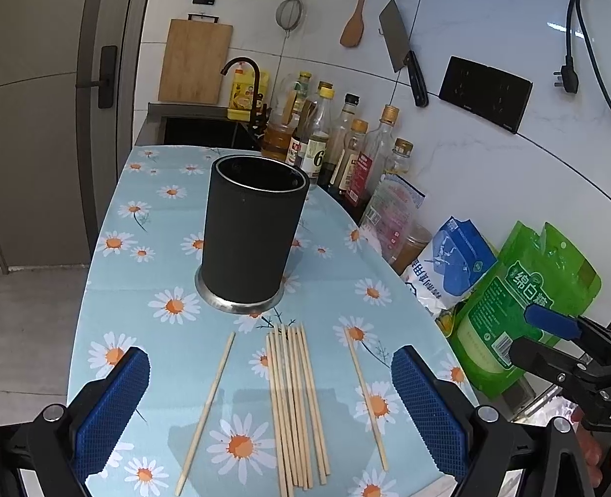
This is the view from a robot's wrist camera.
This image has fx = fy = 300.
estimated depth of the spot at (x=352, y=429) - 0.271 m
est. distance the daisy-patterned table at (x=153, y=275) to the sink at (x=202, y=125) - 0.959 m
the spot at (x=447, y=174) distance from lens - 0.484 m
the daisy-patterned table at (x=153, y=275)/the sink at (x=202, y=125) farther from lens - The sink
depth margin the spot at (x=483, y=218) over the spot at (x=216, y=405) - 0.167 m
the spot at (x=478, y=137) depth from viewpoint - 0.414 m
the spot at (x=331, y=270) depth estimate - 0.484 m
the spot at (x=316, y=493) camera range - 0.205 m
